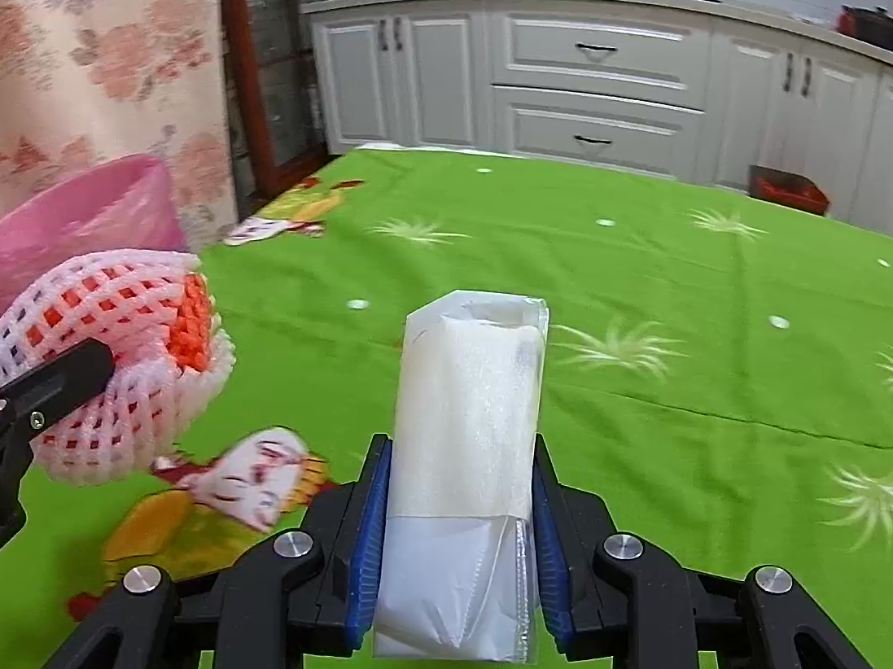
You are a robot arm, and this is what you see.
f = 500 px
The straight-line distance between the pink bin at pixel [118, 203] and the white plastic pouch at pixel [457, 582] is thirty-seven centimetres.
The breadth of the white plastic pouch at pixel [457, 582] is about three centimetres.
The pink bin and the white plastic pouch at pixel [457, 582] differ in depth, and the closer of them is the white plastic pouch.
